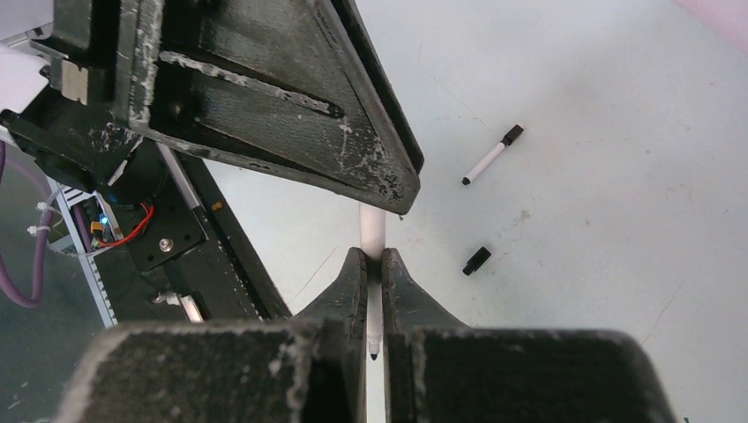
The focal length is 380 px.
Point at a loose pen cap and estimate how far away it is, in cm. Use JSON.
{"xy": [476, 261], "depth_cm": 39.1}
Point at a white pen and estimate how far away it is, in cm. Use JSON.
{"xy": [373, 231], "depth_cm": 13.6}
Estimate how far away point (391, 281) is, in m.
0.11
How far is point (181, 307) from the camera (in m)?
0.37
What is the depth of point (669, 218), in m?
0.43
